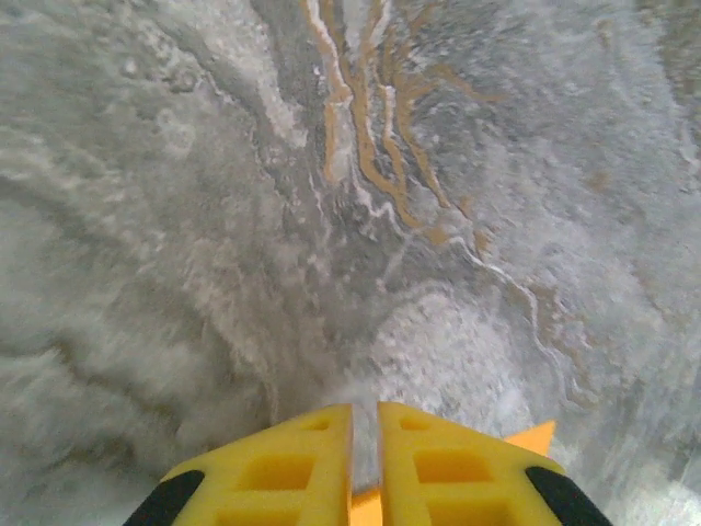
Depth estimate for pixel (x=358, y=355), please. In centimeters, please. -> It's roughly 10.0 centimeters from the lens.
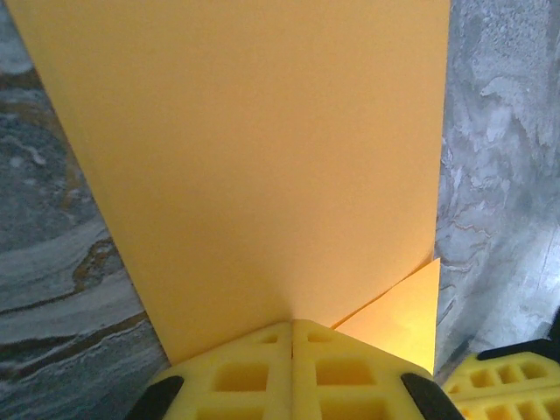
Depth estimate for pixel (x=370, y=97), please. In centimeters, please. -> It's roughly 9.0 centimeters from the lens.
